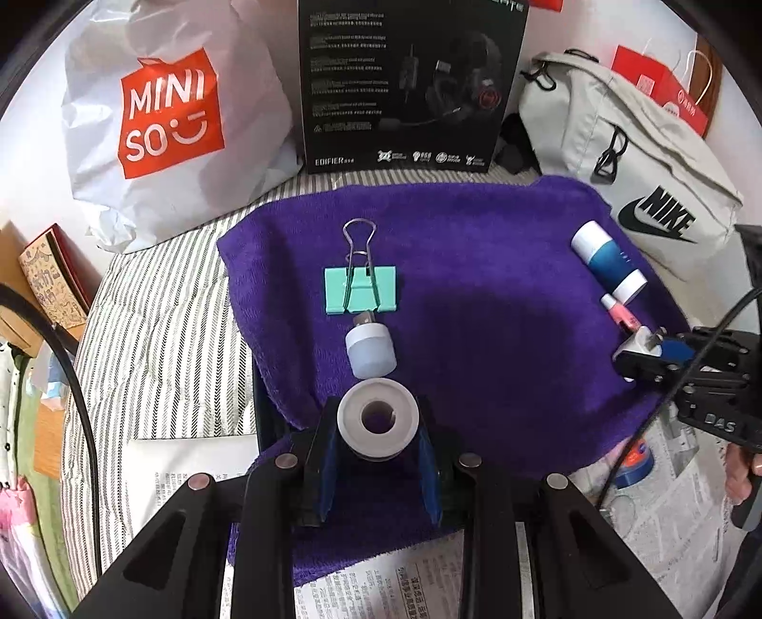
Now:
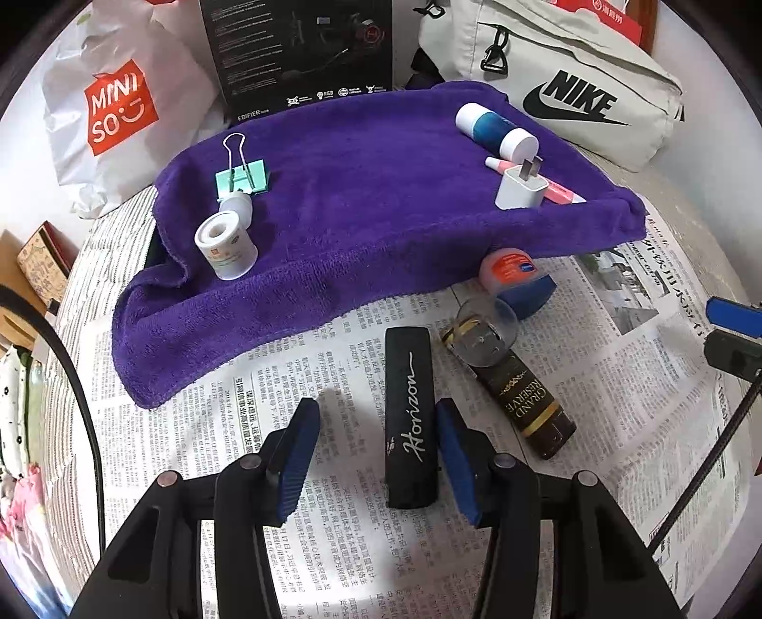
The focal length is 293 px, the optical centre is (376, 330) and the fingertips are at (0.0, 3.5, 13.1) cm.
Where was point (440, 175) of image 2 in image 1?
[569, 322]
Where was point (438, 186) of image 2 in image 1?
[569, 335]
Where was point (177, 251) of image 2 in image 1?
[291, 408]
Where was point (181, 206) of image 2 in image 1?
[280, 320]
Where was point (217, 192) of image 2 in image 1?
[325, 298]
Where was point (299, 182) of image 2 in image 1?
[431, 300]
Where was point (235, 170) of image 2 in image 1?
[355, 271]
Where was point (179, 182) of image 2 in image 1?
[268, 271]
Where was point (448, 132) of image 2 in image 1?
[560, 247]
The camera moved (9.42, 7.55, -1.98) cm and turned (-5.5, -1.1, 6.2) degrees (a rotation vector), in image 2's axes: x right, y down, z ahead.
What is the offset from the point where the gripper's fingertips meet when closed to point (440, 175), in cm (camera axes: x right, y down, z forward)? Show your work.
Match in image 1: (569, 322)
Lens distortion: too large to triangulate
Depth ≈ 19.3 cm
Right of the camera ≈ 4.8 cm
Down from the camera ≈ -11.6 cm
Offset = (right, down, depth) - fingertips = (4.8, -11.6, 19.3) - (0.0, 3.5, 13.1) = (4.8, -15.1, 6.2) cm
Between the fingers? no
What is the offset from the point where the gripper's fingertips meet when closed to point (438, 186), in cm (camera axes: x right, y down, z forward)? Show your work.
Match in image 1: (569, 335)
Lens distortion: too large to triangulate
Depth ≈ 18.7 cm
Right of the camera ≈ 4.4 cm
Down from the camera ≈ -10.3 cm
Offset = (right, down, depth) - fingertips = (4.4, -10.3, 18.7) - (0.0, 3.5, 13.1) = (4.4, -13.8, 5.6) cm
Between the fingers? no
